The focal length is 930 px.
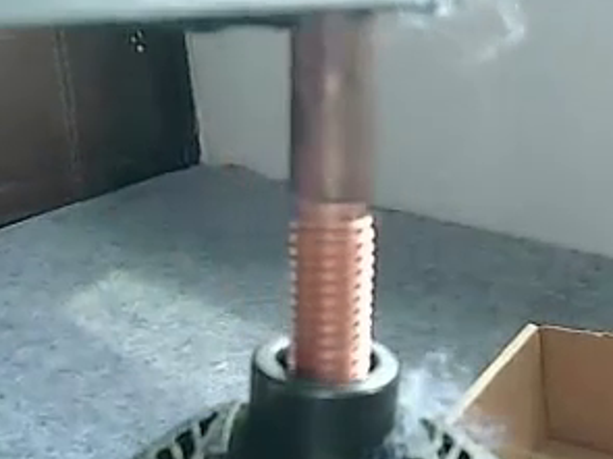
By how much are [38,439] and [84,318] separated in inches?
4.87

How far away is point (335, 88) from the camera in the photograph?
4.26 inches

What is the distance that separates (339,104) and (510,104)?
1.528 ft

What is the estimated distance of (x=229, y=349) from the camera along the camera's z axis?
0.478 metres

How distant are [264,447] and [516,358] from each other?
24.0 centimetres

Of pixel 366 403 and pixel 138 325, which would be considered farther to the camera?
pixel 138 325

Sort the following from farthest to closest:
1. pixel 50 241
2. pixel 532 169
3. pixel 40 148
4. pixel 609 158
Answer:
pixel 40 148, pixel 50 241, pixel 532 169, pixel 609 158

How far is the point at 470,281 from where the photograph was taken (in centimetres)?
52.3

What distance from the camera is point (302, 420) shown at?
0.356ft

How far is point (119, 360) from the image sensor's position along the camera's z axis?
0.482m

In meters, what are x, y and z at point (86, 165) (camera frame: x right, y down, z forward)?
(-0.180, -0.053, 0.787)

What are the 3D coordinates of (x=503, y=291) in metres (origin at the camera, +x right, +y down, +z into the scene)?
(0.108, 0.034, 0.506)

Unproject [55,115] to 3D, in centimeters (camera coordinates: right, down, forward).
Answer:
(-19.9, -9.1, 76.3)

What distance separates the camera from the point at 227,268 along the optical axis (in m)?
0.581

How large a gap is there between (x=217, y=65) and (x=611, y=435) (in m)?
0.508

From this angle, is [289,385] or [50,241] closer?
[289,385]

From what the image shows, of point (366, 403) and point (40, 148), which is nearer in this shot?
point (366, 403)

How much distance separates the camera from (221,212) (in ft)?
2.245

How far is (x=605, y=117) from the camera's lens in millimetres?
509

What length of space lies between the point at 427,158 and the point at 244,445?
0.516m

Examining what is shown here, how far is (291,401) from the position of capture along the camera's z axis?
0.109 m

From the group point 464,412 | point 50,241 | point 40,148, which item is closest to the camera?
point 464,412

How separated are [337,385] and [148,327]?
41.5 cm
